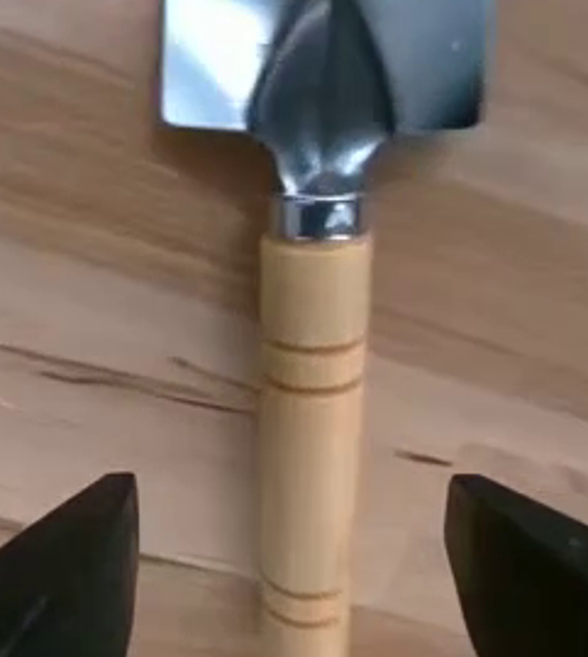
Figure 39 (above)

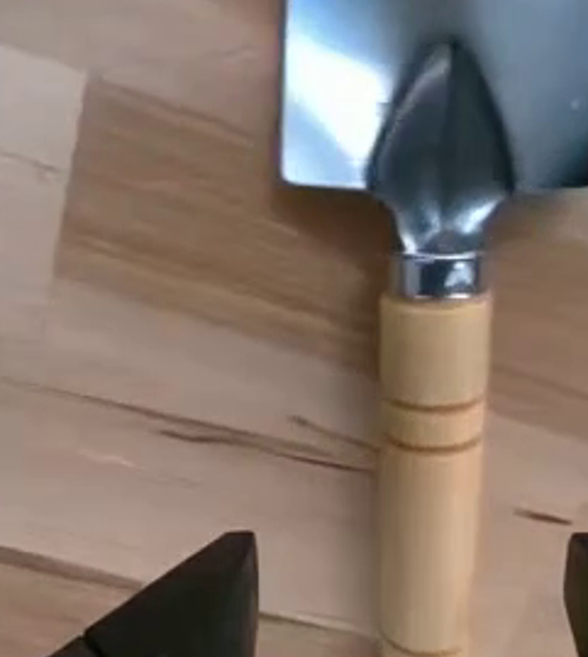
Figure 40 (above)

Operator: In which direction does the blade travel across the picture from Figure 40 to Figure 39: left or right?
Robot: left
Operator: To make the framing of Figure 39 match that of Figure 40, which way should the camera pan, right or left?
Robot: left
